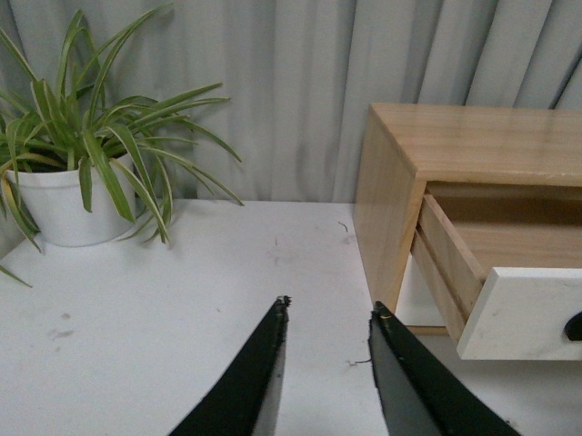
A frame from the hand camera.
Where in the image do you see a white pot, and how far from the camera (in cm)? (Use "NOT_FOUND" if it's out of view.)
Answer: <59, 205>, 50.1cm
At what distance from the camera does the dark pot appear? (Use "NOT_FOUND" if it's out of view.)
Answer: NOT_FOUND
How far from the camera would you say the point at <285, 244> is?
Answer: Approximately 58.3cm
